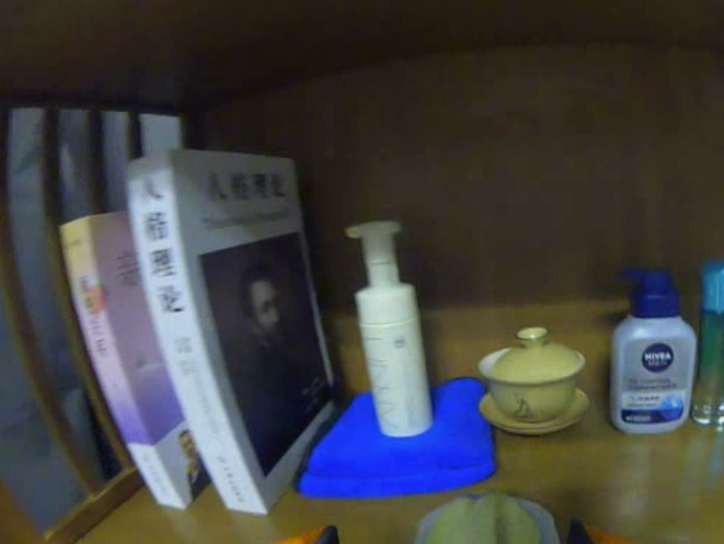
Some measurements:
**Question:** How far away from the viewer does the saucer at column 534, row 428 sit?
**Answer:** approximately 31.1 centimeters

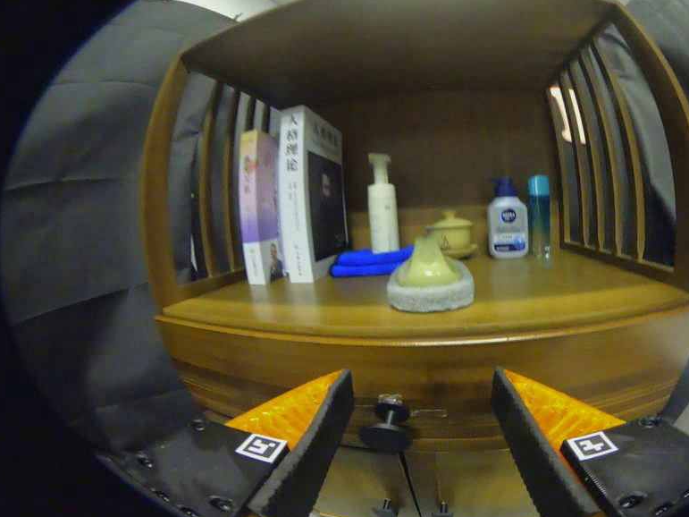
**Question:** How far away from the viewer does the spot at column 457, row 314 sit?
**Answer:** approximately 20.3 centimeters

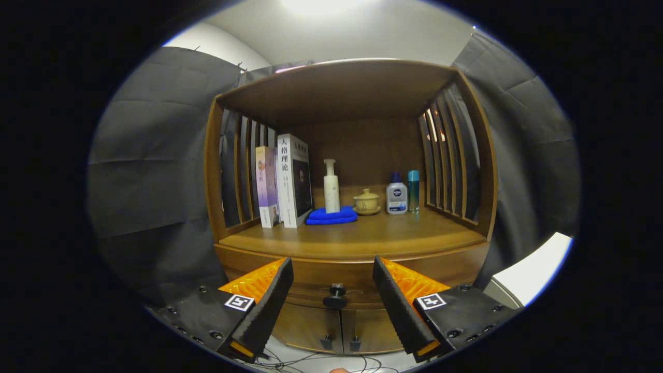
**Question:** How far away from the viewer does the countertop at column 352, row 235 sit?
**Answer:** approximately 33.5 centimeters

